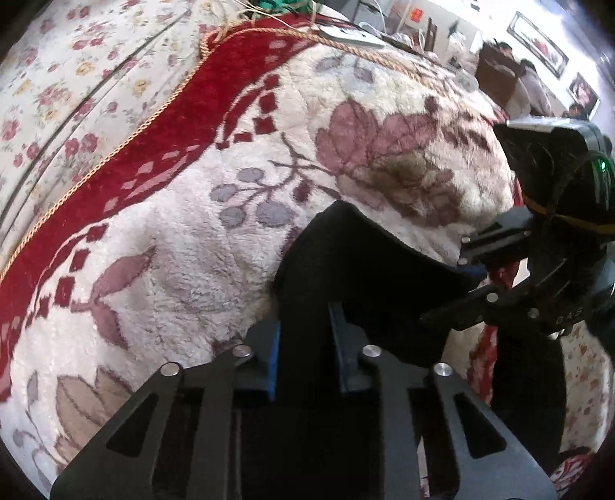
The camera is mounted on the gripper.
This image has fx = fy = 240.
Between the fluffy blanket at column 191, row 250 and the folded pants at column 357, row 269, the distance is 10.7 cm.
The image puts the fluffy blanket at column 191, row 250 at a depth of 14.5 cm.
The camera is separated from the folded pants at column 357, row 269 by 14.0 cm.
The z-distance from the camera to the point at column 172, row 184 is 18.4 cm.
The point at column 286, row 204 lies at roughly 18.5 cm from the camera.
